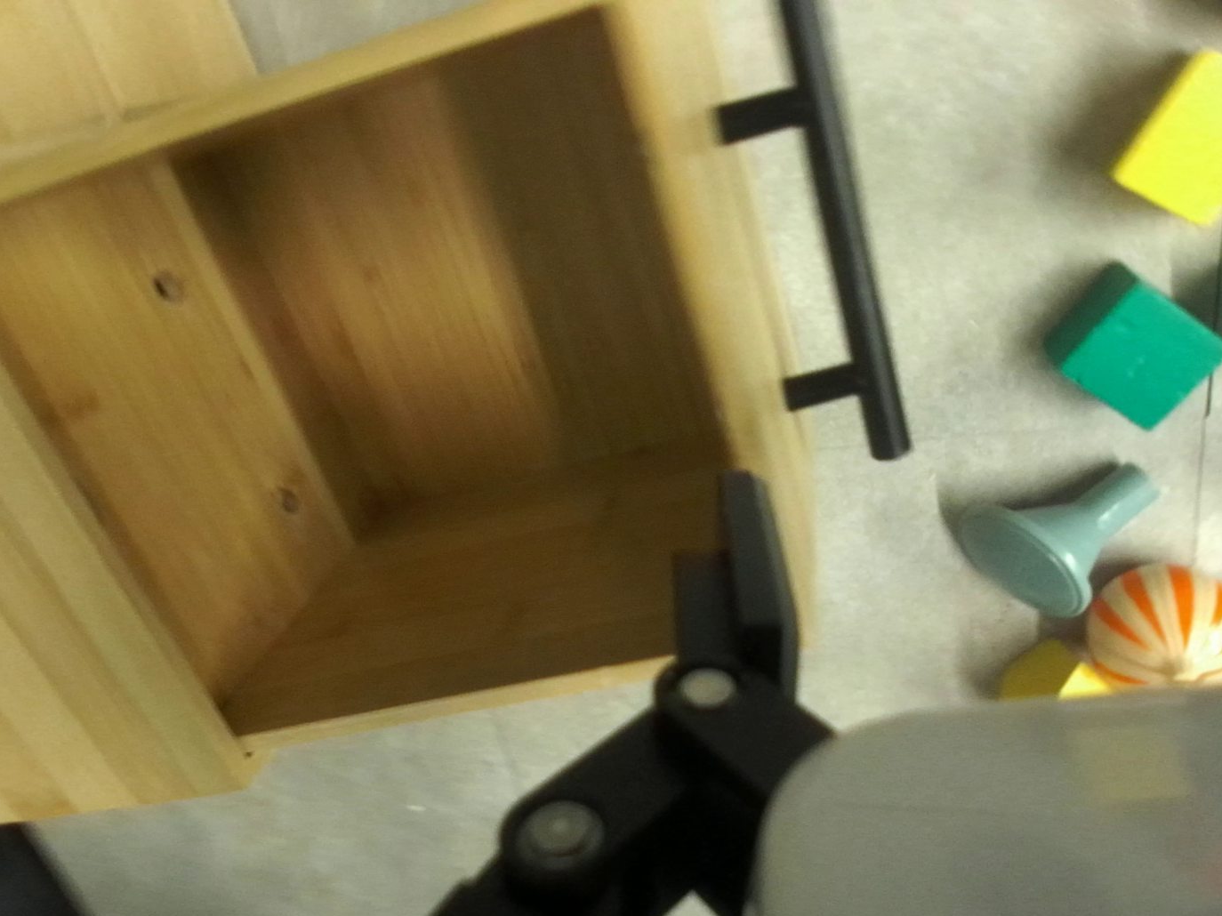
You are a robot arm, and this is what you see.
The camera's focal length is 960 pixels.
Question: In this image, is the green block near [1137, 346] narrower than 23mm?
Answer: no

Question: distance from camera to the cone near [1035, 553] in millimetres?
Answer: 338mm

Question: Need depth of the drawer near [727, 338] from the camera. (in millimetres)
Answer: 204mm

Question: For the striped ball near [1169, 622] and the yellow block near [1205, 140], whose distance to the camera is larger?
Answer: the striped ball

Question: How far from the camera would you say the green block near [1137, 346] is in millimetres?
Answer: 307mm

